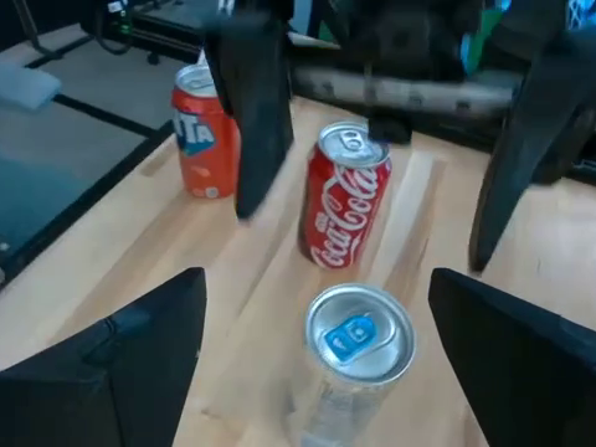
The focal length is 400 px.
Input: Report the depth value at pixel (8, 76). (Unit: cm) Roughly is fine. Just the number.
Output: 61
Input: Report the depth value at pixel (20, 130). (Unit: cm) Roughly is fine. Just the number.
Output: 183
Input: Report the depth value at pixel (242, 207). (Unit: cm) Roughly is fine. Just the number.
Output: 16
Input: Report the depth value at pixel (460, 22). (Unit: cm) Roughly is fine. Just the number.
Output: 17
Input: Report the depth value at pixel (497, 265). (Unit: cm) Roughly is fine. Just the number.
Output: 40
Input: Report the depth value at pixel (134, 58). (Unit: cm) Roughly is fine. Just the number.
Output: 235
